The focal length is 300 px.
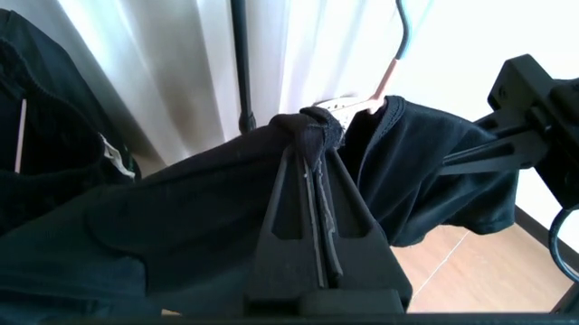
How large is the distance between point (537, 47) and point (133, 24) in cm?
121.6

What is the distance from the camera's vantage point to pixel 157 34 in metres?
0.518

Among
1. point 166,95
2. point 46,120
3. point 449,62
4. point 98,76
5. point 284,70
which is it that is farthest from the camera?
point 449,62

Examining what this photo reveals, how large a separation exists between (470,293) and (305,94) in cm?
108.2

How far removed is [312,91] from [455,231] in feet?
3.133

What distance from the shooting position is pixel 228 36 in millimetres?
624

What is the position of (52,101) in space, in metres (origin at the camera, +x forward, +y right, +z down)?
(0.346, -0.278, -0.073)

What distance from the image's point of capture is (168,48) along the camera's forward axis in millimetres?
552

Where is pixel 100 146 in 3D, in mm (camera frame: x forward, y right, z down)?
(360, -229, -20)

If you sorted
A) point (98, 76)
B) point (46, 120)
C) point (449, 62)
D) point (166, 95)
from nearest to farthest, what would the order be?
point (46, 120) → point (98, 76) → point (166, 95) → point (449, 62)

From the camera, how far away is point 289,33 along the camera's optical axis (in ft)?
2.437

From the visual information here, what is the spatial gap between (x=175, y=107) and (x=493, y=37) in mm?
1122

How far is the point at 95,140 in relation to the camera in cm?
36.1

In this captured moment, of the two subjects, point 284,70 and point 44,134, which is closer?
point 44,134

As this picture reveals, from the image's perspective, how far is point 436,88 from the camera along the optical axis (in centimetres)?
133.7

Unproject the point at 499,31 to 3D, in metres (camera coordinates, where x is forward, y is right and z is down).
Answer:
(1.029, 0.756, -0.468)

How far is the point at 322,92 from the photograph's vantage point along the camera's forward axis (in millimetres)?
1097

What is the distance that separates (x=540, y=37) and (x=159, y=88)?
118.5 centimetres

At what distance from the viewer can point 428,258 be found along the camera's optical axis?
1296mm

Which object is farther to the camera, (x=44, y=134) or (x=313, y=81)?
(x=313, y=81)

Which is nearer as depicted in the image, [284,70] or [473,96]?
[284,70]

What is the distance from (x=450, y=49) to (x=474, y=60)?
105 mm

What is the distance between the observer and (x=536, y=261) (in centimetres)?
129.6
